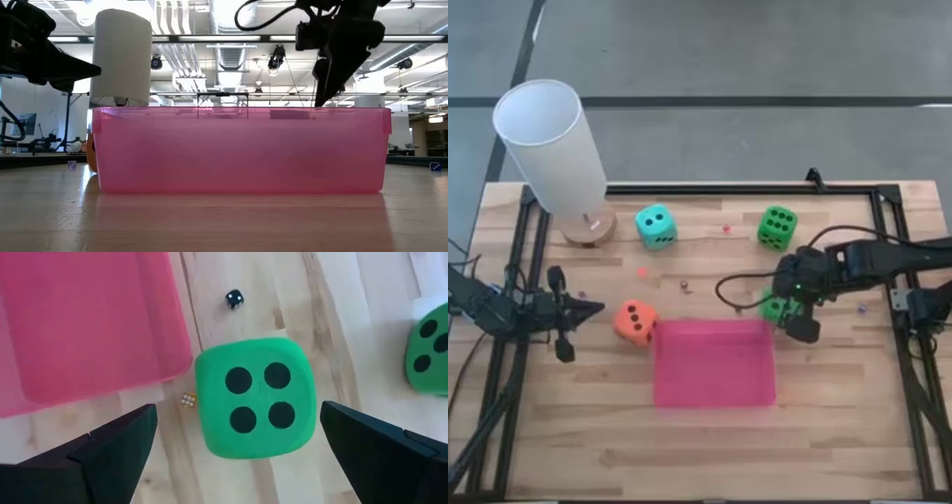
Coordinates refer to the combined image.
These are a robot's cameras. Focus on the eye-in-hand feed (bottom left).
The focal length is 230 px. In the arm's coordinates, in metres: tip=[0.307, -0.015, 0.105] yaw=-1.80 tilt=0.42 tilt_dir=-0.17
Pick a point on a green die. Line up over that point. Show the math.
Green die: at (252, 397)
Spot straight below the gripper: (240, 409)
Gap right in the image ≈ 0.008 m
Gap up in the image ≈ 0.007 m
Image right, in the arm's axes = (cos(yaw), sin(yaw)) = (cos(-1.80), sin(-1.80)) = (-0.227, -0.974)
Image up, in the arm's axes = (-sin(yaw), cos(yaw)) = (0.974, -0.227)
Move = gap right × image right + gap up × image up = 0.008 × (-0.227, -0.974) + 0.007 × (0.974, -0.227) = (0.005, -0.009) m
Goal = tip + move = (0.307, -0.015) + (0.005, -0.009) = (0.312, -0.024) m
Length of the move = √(0.005² + (-0.009)²) = 0.010 m
Lined up before the move (within 0.02 m)? 0.010 < 0.02, so yes
